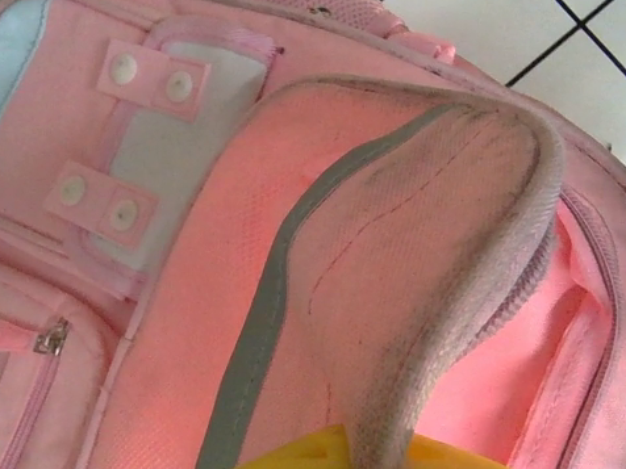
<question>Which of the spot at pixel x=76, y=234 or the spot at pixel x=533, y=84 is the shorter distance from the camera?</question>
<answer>The spot at pixel x=76, y=234</answer>
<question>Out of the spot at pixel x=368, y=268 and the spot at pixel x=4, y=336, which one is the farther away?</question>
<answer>The spot at pixel x=4, y=336</answer>
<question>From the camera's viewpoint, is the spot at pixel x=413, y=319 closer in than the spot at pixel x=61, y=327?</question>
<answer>Yes</answer>
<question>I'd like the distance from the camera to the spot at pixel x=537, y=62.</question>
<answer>348 mm</answer>
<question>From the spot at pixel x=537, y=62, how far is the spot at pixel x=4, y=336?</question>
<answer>351 mm</answer>
